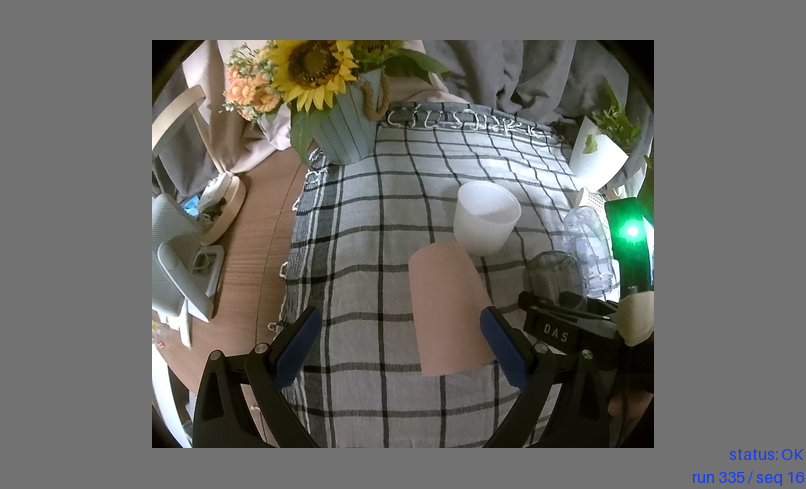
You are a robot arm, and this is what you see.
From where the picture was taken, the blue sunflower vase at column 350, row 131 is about 9.7 inches away.
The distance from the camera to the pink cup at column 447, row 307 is 5.4 inches.
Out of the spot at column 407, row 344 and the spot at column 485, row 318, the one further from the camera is the spot at column 407, row 344.
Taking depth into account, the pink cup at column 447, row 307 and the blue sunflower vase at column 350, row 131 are 10.8 inches apart.
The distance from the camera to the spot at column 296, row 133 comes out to 7.0 inches.
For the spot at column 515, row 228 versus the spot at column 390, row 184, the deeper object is the spot at column 390, row 184.
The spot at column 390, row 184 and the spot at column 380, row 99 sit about 5.7 inches from each other.
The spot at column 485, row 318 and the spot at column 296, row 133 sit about 10.6 inches from each other.
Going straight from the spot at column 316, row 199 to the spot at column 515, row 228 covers 11.7 inches.
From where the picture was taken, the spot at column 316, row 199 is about 10.8 inches away.
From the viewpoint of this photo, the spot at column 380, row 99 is 9.1 inches away.
